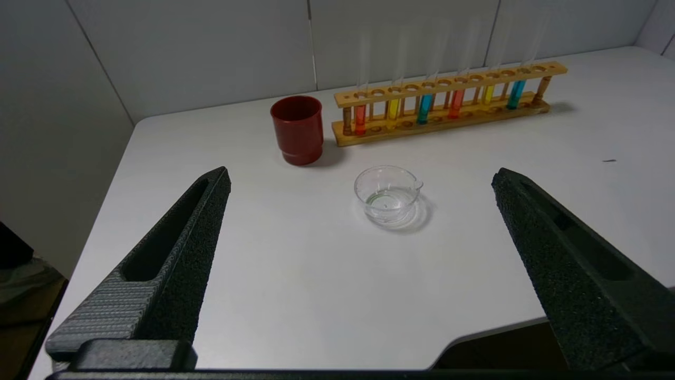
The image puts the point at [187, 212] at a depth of 0.097 metres.
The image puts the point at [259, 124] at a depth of 0.655 metres.
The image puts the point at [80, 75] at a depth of 0.662 metres.
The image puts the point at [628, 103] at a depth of 0.632 metres.
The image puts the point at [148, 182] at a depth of 0.555 metres.
